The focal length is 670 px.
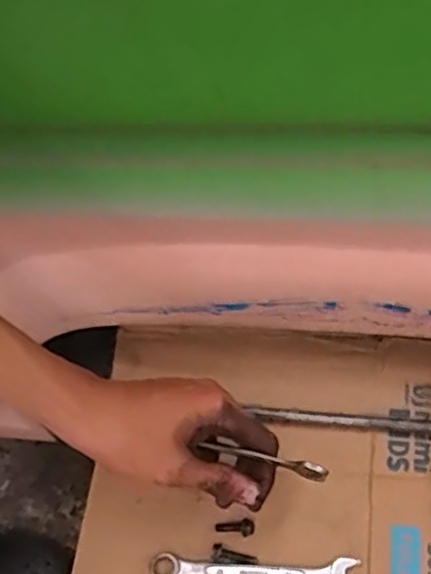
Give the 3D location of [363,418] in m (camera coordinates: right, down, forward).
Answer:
(0.106, 0.094, 0.462)

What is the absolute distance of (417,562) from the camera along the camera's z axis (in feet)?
1.35

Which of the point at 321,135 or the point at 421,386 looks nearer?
the point at 321,135

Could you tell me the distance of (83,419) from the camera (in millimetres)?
381

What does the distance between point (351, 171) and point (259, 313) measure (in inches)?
4.50

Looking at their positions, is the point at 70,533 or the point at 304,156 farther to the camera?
the point at 70,533

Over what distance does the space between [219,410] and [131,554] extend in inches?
5.31

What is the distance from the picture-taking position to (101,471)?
0.48 m

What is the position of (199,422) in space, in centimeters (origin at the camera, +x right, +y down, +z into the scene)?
(-0.9, 8.1, 39.2)

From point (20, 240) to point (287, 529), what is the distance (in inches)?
10.41

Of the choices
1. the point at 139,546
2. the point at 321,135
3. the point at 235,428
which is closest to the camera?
the point at 321,135

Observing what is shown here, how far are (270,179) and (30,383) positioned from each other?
0.18 m

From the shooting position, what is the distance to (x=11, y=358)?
0.38 metres

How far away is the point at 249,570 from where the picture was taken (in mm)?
428

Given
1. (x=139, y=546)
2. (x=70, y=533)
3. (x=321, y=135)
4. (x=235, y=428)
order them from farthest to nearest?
(x=70, y=533) > (x=139, y=546) > (x=235, y=428) > (x=321, y=135)

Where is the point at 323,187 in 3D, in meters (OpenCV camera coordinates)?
(0.062, -0.056, 0.381)

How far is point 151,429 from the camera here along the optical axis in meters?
0.39

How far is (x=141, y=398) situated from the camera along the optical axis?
394 millimetres

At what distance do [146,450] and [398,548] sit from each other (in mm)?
183

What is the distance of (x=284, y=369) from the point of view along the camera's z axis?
49.0 cm

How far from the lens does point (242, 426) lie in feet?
1.33

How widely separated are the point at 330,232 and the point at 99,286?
0.534 ft

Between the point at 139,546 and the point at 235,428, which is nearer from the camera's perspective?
the point at 235,428
